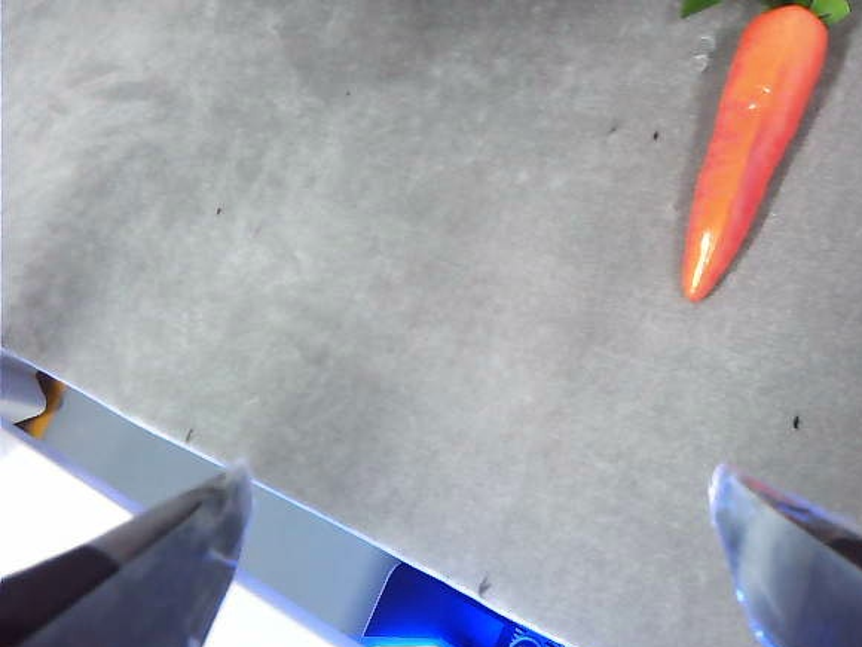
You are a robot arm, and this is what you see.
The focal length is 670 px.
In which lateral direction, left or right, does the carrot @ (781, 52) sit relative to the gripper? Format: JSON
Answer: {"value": "right"}
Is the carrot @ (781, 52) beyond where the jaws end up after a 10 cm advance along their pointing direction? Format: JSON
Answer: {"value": true}
